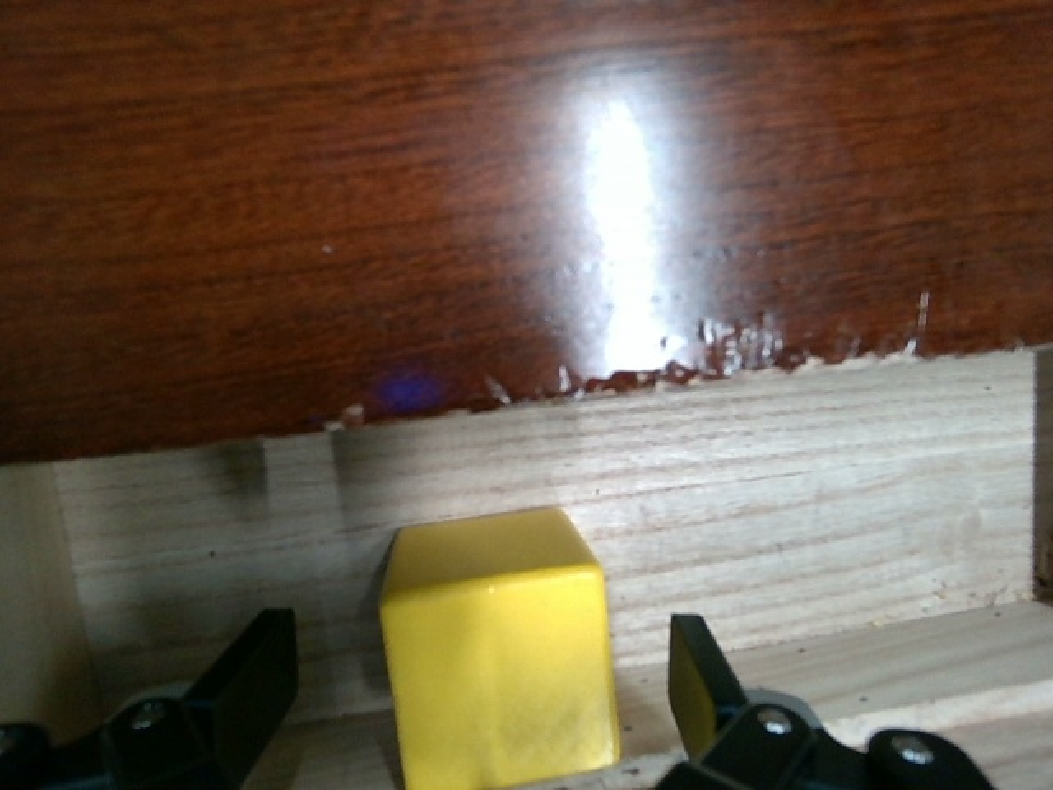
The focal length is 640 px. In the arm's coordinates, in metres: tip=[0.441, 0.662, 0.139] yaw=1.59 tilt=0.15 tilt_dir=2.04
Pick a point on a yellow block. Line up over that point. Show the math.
Yellow block: at (491, 601)
Where the gripper would land: (488, 629)
Error right in the image ≈ -0.001 m
Error up in the image ≈ 0.017 m
Image right, in the arm's axes = (cos(yaw), sin(yaw)) = (cos(1.59), sin(1.59)) = (-0.019, 1.000)
Image up, in the arm's axes = (-sin(yaw), cos(yaw)) = (-1.000, -0.019)
Move = error right × image right + error up × image up = -0.001 × (-0.019, 1.000) + 0.017 × (-1.000, -0.019) = (-0.017, -0.001) m
Goal = tip + move = (0.441, 0.662) + (-0.017, -0.001) = (0.424, 0.661) m
Length of the move = √((-0.017)² + (-0.001)²) = 0.017 m
Lined up before moving (within 0.02 m)? 0.017 < 0.02, so yes
